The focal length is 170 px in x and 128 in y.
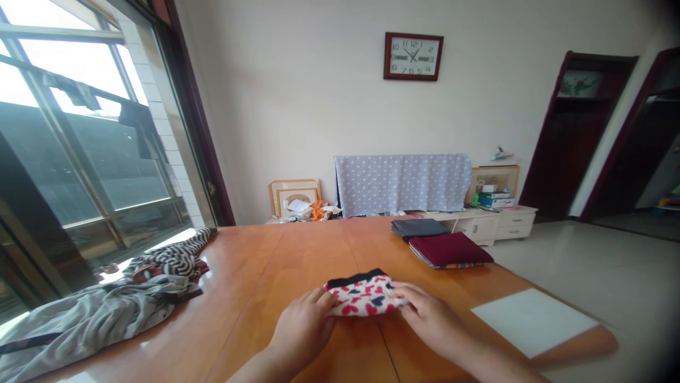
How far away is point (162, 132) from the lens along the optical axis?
3.990 feet

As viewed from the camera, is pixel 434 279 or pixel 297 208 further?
pixel 297 208

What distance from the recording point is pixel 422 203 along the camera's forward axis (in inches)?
67.16

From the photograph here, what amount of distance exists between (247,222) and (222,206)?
472 mm

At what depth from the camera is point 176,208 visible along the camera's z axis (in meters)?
3.11

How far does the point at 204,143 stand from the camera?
1.25 m

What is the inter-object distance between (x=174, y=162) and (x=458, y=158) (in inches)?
96.00

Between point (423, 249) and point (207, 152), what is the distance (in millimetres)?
1610

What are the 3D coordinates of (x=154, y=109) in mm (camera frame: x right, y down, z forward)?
(-1263, -779, 1151)

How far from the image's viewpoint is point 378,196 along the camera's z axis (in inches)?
62.98

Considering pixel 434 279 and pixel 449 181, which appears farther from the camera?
pixel 449 181

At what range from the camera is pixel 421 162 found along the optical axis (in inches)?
62.18

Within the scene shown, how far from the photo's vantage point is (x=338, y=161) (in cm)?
141.0

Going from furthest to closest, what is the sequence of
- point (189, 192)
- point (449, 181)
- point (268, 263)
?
point (449, 181)
point (189, 192)
point (268, 263)

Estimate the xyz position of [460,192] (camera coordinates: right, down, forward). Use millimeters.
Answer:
(1240, -50, 1766)

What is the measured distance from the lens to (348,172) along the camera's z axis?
4.758 feet

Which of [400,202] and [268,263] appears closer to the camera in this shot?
[268,263]

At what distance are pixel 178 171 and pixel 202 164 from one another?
0.28m

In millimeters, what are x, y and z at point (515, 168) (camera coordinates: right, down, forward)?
(2108, -443, 2066)

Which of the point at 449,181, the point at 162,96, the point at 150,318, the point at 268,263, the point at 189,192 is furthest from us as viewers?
the point at 449,181

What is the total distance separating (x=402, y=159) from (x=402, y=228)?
1052 mm

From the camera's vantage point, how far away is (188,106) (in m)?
1.14

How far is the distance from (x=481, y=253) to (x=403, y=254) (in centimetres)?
23.7
